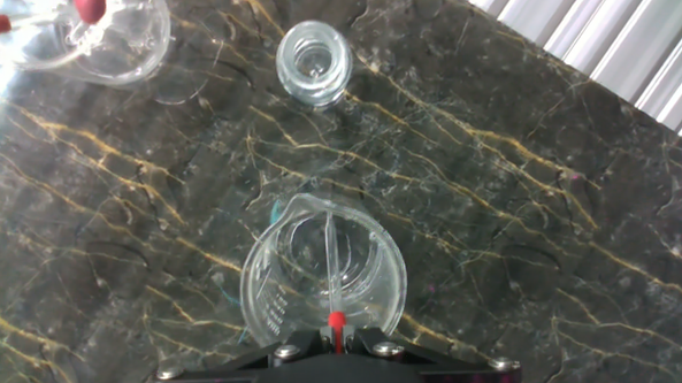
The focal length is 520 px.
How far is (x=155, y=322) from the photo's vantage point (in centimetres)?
37.7

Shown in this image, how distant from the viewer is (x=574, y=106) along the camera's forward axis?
1.207 ft

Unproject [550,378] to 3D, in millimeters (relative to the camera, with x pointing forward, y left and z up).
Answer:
(389, -157, -140)

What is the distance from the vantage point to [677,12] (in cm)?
36.5

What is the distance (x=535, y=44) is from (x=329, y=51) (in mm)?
151

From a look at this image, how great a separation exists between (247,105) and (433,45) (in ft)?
0.446

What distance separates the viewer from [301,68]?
34.6 cm

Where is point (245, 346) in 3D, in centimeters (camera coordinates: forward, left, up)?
(38.0, 7.0, -11.3)

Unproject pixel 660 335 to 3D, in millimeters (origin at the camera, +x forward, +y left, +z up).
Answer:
(386, -238, -107)

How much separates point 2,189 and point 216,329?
178 millimetres

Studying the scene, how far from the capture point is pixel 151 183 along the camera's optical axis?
1.208 ft

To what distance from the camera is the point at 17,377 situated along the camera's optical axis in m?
0.378

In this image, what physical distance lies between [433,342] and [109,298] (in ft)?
0.775

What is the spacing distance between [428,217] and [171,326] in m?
0.201

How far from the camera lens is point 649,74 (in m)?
0.369

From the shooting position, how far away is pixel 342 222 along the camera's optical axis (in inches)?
14.68

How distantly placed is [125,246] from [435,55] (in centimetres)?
25.7

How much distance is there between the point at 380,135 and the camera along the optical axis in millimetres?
368
